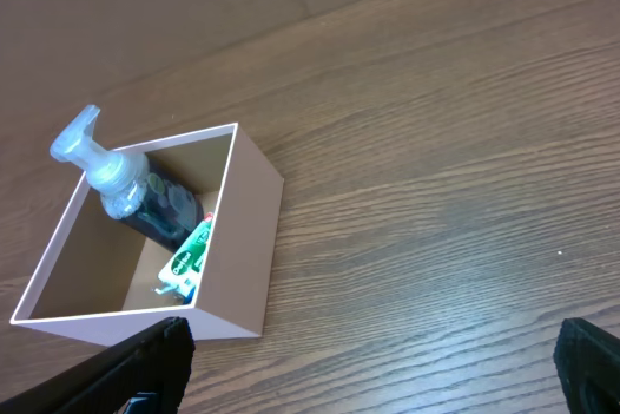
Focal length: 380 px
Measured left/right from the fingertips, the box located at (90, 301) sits 290 millimeters to the left.
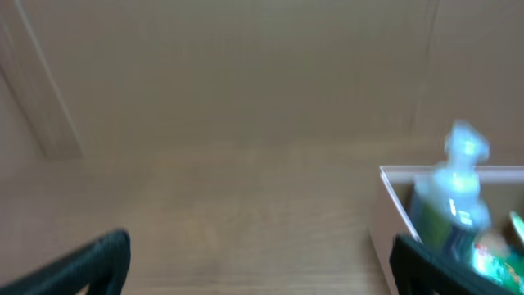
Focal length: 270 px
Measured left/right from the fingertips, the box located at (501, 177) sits 288 millimeters to the right.
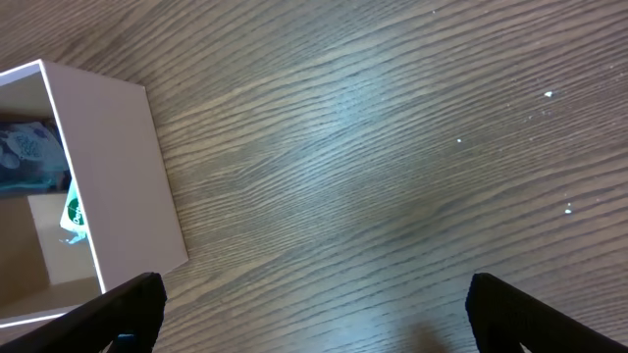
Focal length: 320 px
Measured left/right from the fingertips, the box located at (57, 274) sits 295 millimeters to the left.
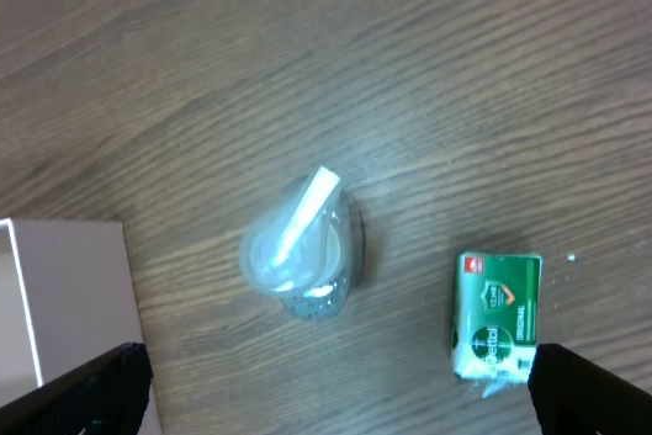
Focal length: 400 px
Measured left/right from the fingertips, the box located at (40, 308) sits 188 millimeters to the left.
